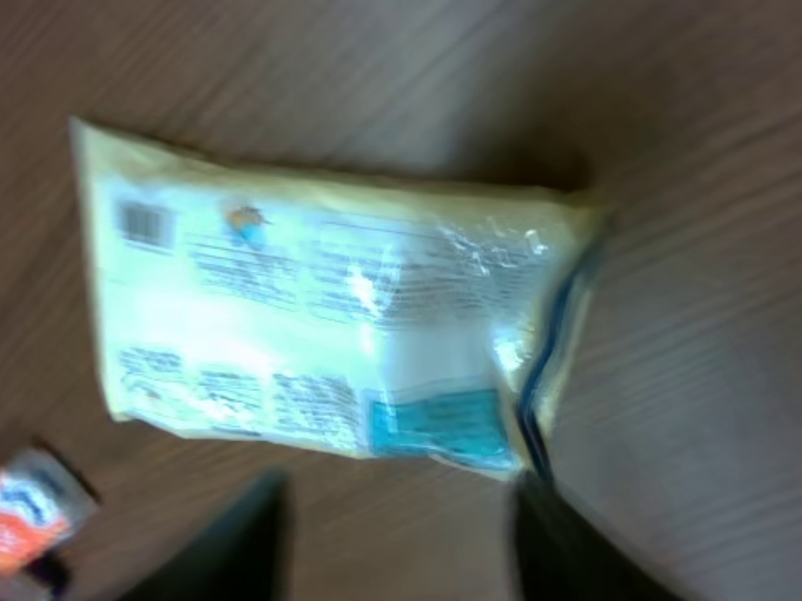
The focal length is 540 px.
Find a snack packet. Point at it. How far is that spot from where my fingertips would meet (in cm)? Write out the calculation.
Where the fingertips would meet: pixel (395, 497), depth ≈ 9.5 cm
Snack packet: pixel (340, 314), depth ≈ 19.9 cm
Forward = object depth - fingertip depth = 19.9 - 9.5 = 10.4 cm
Right of the fingertips ≈ -2.0 cm
Down from the fingertips ≈ -2.9 cm
Distance = √(forward² + right² + down²) = √(10.4² + (-2.0)² + (-2.9)²) = 11.0 cm
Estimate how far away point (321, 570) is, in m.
0.31
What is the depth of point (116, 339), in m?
0.23
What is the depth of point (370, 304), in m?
0.20
